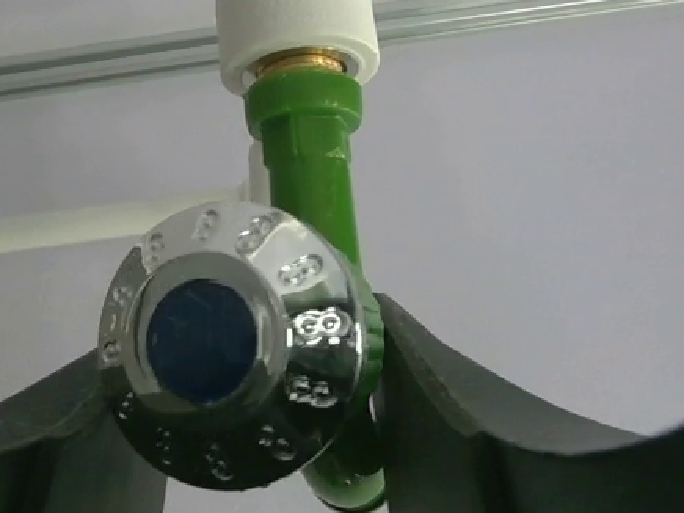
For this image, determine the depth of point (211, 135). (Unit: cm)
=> 54.6
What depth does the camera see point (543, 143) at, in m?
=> 0.558
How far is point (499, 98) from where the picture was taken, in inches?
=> 22.4
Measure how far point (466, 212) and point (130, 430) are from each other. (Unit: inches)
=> 18.7
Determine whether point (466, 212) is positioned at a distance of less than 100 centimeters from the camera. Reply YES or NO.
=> YES
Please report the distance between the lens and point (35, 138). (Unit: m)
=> 0.535
